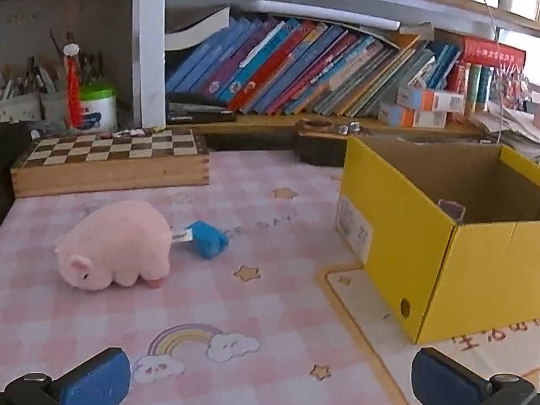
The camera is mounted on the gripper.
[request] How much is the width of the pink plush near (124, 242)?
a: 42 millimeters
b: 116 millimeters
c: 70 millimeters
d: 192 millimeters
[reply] c
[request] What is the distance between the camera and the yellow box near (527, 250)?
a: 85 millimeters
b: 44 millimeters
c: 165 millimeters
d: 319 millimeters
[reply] d
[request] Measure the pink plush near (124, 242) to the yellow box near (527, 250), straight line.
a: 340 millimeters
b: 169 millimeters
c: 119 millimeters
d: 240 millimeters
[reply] a
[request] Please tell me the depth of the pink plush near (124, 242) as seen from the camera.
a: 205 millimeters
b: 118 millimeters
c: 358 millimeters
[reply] c
